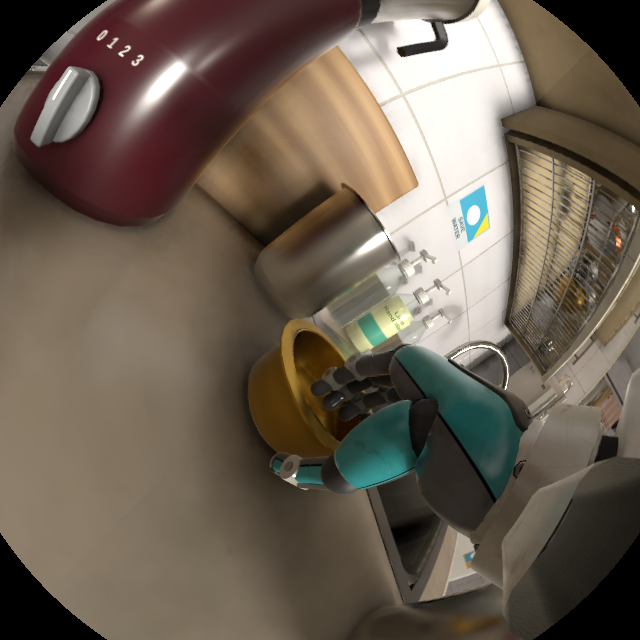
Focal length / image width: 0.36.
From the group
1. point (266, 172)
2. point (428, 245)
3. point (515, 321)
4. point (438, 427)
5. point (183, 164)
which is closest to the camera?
point (438, 427)

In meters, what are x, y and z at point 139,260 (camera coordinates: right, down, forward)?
(-0.110, -0.036, 0.108)

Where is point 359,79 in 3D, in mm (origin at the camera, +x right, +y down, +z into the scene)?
(47, -289, 167)

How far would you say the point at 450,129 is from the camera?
23.7cm

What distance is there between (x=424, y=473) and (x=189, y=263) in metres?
0.183

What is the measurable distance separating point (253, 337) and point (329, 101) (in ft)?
0.916

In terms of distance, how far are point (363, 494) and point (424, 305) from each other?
47.4 centimetres

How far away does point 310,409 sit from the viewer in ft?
0.337

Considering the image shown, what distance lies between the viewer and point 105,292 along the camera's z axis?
7.9 centimetres

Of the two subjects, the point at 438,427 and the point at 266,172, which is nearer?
the point at 438,427

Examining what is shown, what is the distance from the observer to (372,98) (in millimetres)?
188

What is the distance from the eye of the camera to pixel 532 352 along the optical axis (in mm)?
628

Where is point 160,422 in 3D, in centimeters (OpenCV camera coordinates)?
(-6.8, 4.4, 7.6)

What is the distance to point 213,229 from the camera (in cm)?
21.4

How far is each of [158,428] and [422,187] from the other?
42.8cm

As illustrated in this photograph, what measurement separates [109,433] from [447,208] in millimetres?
497

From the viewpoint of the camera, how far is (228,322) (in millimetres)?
160

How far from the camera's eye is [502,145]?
0.830ft

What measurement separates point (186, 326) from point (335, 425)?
13.3 cm

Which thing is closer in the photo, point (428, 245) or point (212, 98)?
point (212, 98)

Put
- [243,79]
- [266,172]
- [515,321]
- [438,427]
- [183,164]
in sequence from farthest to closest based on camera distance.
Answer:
[515,321]
[266,172]
[183,164]
[243,79]
[438,427]

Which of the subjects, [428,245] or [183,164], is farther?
[428,245]

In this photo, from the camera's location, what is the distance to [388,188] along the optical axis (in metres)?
0.288
